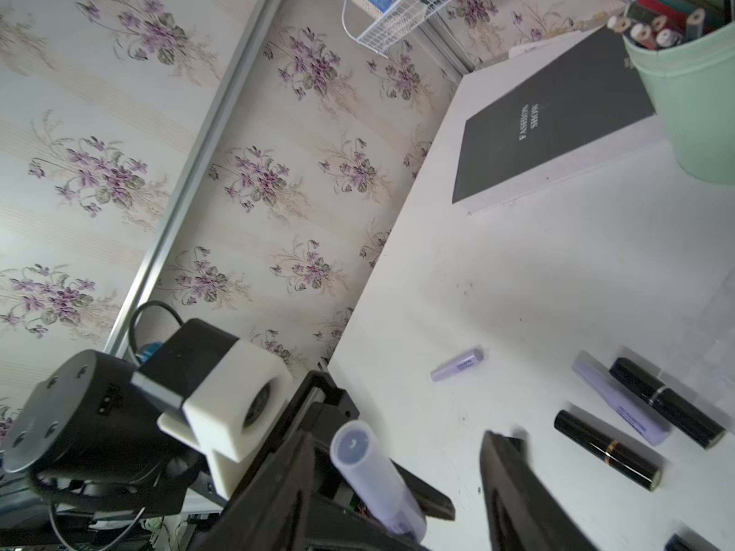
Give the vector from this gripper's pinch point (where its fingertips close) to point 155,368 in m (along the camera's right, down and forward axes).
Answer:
(-0.085, -0.018, 0.025)

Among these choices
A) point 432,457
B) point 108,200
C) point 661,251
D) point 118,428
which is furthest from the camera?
point 108,200

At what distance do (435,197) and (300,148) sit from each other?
0.963 feet

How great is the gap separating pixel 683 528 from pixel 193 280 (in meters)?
0.735

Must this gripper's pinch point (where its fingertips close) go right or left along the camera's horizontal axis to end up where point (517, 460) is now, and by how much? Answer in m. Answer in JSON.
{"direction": "right", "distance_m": 0.031}

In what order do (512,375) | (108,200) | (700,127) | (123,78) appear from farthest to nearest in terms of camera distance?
(108,200)
(123,78)
(512,375)
(700,127)

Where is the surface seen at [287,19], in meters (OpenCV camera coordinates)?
(-0.145, -0.441, 0.581)

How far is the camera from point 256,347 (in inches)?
5.21

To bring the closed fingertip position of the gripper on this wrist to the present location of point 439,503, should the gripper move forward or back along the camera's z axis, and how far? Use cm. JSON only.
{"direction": "forward", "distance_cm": 5.5}

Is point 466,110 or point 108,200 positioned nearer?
point 108,200

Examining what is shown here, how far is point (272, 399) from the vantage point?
14.3cm

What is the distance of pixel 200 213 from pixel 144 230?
94mm

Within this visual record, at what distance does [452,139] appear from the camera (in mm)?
632

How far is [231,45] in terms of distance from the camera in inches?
21.98

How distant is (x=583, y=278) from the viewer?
1.065 ft

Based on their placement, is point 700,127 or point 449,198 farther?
point 449,198

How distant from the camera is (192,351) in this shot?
0.126m

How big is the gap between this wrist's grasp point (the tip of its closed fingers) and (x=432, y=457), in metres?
0.369

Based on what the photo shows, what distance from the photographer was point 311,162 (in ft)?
2.179

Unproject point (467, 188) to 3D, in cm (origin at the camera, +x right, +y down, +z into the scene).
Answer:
(16.0, -12.8, 47.6)

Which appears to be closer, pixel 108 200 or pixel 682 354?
pixel 682 354

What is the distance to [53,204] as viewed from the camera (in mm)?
531

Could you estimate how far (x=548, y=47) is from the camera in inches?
19.59

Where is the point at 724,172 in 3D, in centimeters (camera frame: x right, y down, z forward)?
(30.7, -8.3, 24.0)

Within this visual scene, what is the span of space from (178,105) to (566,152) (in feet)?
2.004

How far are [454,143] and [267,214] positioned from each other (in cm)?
40.9

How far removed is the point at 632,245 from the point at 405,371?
346mm
